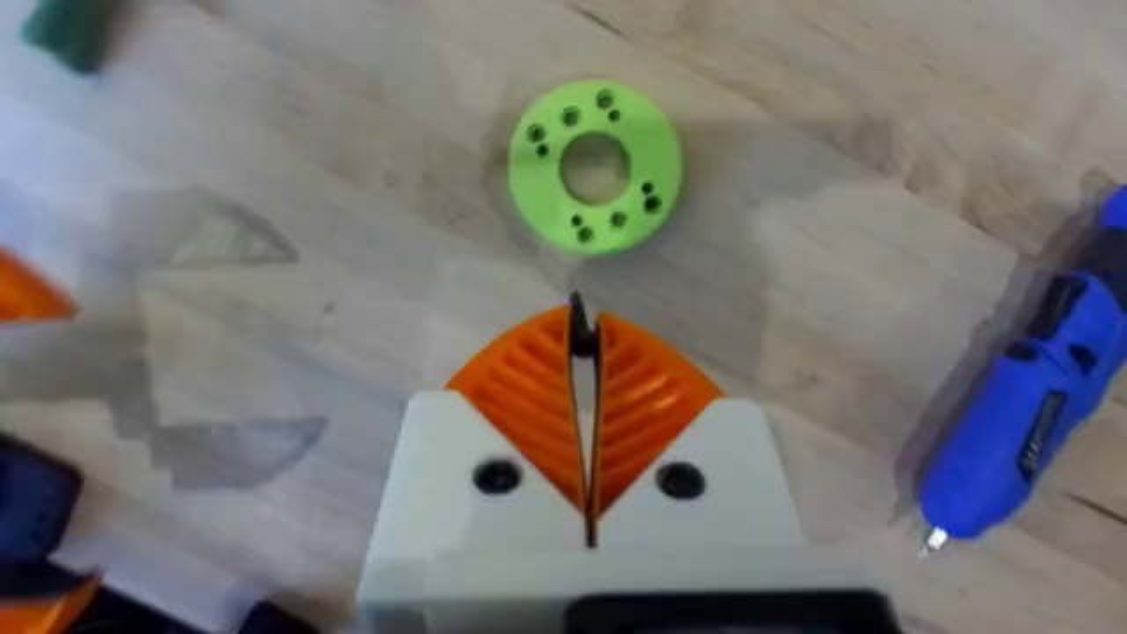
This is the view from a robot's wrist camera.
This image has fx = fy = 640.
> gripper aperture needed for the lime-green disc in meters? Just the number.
0.087
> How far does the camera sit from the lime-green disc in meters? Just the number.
0.318
